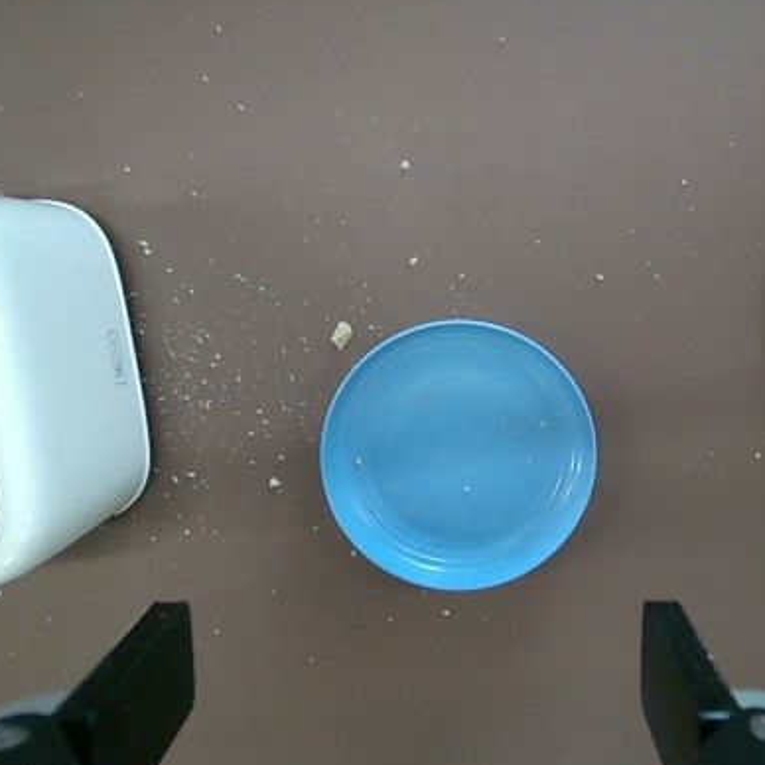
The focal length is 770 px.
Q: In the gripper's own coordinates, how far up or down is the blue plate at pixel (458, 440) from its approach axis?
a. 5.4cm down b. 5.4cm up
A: a
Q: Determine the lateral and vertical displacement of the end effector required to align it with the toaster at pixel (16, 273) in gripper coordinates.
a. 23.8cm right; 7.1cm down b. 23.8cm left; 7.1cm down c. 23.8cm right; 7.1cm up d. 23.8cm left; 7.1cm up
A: d
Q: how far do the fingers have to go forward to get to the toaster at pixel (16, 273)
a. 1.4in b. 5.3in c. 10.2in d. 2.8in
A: c
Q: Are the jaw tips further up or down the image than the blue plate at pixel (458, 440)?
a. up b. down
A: b
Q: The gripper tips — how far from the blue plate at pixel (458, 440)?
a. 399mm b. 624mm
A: a
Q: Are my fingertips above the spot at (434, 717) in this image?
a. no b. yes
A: b
